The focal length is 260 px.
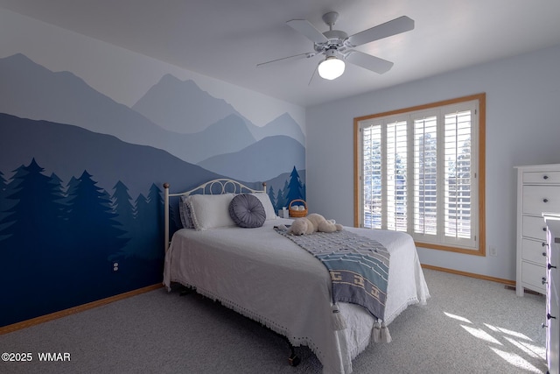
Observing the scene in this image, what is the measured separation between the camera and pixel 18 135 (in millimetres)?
2184

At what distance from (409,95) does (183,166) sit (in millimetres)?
3186

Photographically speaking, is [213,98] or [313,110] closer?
[213,98]

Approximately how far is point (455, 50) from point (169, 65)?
315 centimetres

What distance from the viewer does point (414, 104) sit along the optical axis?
142 inches

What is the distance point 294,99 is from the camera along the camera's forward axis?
14.4 ft

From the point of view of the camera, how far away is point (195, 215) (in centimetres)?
284

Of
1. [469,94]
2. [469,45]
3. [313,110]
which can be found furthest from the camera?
[313,110]

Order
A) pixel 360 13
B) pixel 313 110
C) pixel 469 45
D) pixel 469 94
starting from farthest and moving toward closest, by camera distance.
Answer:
pixel 313 110 > pixel 469 94 > pixel 469 45 > pixel 360 13

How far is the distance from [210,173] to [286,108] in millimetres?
1889

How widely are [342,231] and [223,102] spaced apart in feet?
7.74

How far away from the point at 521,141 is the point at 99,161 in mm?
4467

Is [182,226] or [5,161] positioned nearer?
[5,161]

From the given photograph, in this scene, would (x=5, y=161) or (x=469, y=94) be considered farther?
(x=469, y=94)

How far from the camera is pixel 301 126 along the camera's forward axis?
4820mm

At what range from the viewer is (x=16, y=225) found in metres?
2.16

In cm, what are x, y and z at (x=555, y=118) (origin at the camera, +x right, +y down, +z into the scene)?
(285, -71, 273)

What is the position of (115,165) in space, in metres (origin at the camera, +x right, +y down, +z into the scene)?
(-1.68, -0.22, 2.70)

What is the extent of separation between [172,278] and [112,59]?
2346mm

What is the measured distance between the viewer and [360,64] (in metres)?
2.49

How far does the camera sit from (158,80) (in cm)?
301

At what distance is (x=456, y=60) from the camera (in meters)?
3.00

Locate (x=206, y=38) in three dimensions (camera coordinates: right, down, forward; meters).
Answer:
(-0.70, -1.42, 2.51)
